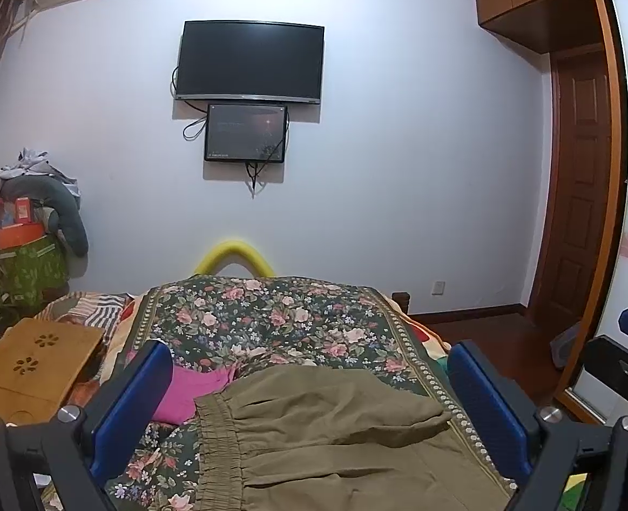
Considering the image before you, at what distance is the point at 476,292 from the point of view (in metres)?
2.16

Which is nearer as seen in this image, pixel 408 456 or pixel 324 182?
pixel 408 456

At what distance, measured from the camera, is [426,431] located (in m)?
0.45

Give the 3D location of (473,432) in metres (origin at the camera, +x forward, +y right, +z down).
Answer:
(0.446, 0.263, 0.293)

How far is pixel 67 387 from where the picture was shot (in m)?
0.56

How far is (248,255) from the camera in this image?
5.659ft

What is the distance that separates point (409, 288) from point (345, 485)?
1799 millimetres

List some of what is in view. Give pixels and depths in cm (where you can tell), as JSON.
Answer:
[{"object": "floral bedspread", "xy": [275, 316], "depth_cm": 93.3}, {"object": "pink cloth", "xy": [189, 390]}, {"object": "wooden lap tray", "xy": [21, 376]}]

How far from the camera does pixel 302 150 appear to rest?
5.460 feet

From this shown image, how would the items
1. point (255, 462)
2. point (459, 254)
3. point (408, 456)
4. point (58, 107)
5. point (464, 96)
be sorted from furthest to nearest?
point (459, 254)
point (464, 96)
point (58, 107)
point (408, 456)
point (255, 462)

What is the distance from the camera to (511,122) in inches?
73.42

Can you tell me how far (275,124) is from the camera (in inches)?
60.12

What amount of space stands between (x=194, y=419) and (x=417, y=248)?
1720 mm

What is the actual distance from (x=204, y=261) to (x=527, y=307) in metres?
2.34

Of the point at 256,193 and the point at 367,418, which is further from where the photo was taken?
the point at 256,193

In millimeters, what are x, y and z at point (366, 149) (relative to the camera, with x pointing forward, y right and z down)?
(1730, 289, -575)

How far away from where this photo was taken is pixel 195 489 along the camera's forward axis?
0.32 m

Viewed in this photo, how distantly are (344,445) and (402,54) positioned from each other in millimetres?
1916
